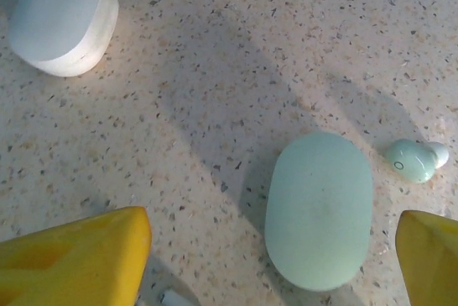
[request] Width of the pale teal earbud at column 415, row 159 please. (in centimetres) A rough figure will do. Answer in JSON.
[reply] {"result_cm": 2}
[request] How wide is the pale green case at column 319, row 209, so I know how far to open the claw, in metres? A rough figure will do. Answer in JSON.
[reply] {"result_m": 0.04}
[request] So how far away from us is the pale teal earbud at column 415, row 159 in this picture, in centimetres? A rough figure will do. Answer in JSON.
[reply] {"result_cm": 14}
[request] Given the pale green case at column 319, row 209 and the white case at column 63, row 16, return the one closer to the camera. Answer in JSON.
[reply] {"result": "pale green case"}
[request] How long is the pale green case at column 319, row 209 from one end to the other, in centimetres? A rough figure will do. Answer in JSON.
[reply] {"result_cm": 6}
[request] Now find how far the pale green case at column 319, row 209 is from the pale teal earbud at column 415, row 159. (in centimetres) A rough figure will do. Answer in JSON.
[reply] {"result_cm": 5}
